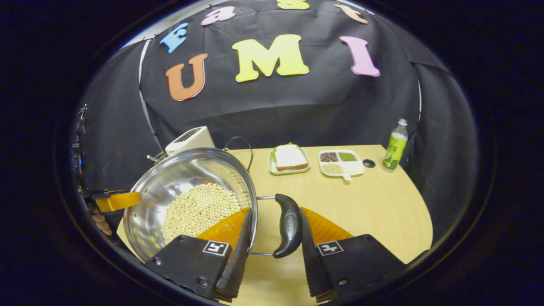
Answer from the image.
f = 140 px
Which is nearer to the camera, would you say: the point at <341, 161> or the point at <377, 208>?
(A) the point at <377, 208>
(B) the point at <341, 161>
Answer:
A
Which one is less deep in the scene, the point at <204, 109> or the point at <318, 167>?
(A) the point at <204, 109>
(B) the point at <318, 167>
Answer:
B
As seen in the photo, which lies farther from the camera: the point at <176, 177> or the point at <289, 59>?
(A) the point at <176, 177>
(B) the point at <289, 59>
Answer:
B
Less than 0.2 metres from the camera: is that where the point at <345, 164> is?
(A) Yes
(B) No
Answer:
B
